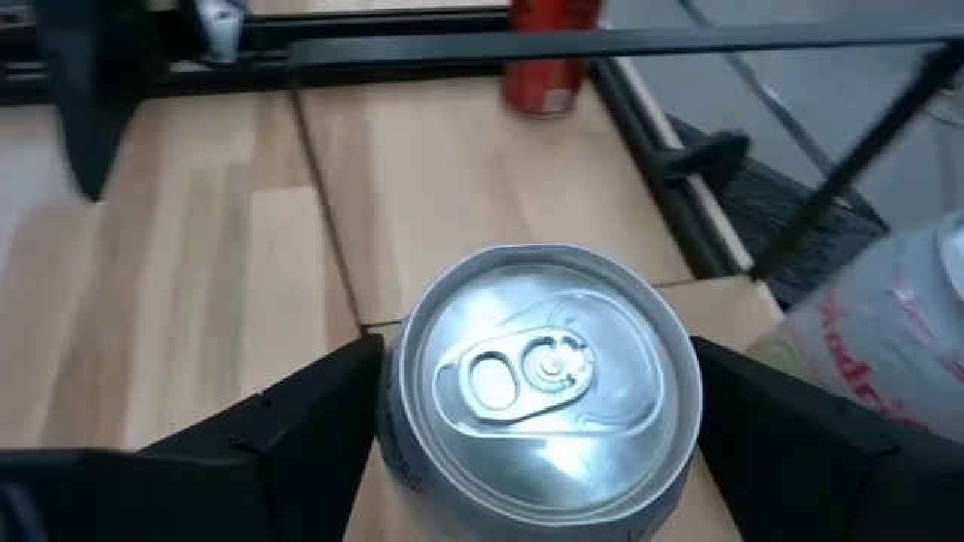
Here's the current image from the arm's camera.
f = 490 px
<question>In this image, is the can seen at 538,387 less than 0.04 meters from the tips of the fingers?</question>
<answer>yes</answer>
